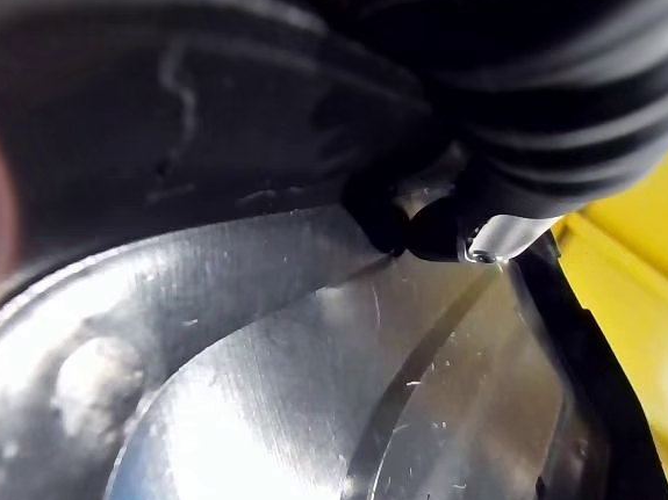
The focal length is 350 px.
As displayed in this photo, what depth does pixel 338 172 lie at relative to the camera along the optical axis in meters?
0.128

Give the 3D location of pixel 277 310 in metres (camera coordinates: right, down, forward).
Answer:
(-0.013, 0.014, 0.080)

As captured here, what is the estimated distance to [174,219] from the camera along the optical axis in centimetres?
6.9

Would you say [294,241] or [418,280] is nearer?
[294,241]

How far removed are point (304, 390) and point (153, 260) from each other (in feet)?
0.163

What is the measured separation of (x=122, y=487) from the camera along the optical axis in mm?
60

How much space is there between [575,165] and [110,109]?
7.8cm

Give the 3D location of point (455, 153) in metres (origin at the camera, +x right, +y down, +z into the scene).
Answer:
(0.027, -0.022, 0.080)

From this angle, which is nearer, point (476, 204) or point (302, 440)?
point (476, 204)

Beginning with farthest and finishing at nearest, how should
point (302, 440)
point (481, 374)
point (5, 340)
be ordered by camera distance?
point (481, 374), point (302, 440), point (5, 340)

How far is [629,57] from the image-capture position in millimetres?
63

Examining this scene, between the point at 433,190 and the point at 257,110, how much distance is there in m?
0.056

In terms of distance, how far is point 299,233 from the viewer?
83mm

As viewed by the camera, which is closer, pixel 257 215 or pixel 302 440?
pixel 257 215

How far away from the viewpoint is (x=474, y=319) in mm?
137

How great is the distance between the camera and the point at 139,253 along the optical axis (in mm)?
63

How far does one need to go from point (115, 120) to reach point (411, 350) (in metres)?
0.104

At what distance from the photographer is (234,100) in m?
0.086

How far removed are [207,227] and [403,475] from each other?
4.34 inches

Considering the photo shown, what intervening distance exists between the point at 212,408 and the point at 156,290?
0.085 ft

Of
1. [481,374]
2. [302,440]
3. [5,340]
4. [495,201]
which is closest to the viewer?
[5,340]

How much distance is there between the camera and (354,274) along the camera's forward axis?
0.310 feet

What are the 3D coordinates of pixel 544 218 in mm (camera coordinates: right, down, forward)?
(37, -5, 63)
